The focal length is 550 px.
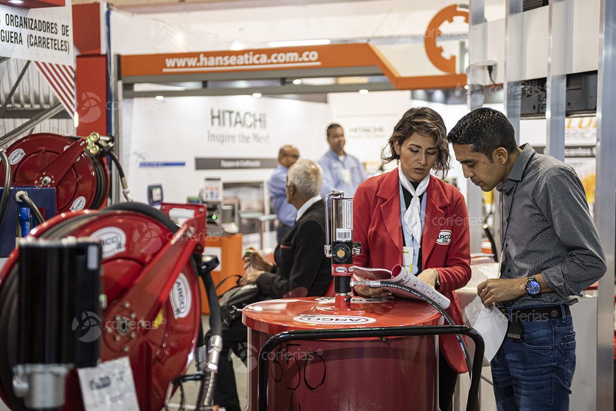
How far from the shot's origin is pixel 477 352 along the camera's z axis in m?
1.80

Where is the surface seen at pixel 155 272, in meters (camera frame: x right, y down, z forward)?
(-0.34, 0.15, 1.25)

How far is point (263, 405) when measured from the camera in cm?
180

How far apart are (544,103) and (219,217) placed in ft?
13.5

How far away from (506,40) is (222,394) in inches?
106

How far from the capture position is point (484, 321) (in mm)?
2088

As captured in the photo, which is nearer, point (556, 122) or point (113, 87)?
point (556, 122)

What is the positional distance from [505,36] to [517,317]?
1970 mm

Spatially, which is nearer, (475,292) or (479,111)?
(479,111)

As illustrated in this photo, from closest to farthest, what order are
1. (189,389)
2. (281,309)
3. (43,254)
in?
(43,254), (281,309), (189,389)

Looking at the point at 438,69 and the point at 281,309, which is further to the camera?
the point at 438,69

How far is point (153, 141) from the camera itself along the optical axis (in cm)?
711

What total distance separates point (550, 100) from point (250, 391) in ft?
7.09

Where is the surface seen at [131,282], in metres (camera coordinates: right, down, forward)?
(-0.39, 0.17, 1.24)

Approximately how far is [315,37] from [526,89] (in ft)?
26.3

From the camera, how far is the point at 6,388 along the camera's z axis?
3.78 feet

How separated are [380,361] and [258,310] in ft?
1.59

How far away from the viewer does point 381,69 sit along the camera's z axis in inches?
205

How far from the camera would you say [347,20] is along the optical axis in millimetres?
10742

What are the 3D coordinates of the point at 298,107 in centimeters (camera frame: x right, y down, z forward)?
(-17, -171, 963)

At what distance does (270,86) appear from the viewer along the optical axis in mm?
5711

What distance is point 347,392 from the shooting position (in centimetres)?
174

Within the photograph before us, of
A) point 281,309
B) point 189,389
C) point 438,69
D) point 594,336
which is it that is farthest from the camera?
point 438,69
